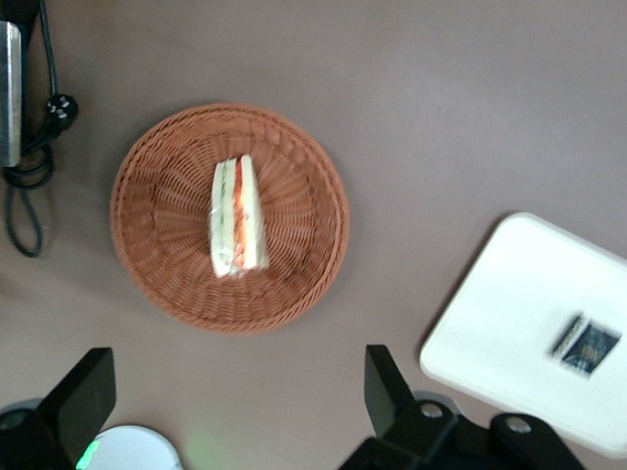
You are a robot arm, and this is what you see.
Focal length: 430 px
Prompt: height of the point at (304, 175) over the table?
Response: 2 centimetres.

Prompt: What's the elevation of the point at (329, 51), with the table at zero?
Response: 0 centimetres.

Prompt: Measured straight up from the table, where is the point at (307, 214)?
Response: 2 centimetres.

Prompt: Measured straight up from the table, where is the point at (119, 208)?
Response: 5 centimetres.

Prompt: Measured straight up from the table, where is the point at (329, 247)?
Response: 5 centimetres.

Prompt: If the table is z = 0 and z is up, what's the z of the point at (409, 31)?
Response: 0 centimetres.

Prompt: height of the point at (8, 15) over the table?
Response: 6 centimetres.

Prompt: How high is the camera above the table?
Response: 56 centimetres.

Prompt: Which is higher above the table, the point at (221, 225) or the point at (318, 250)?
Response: The point at (221, 225).

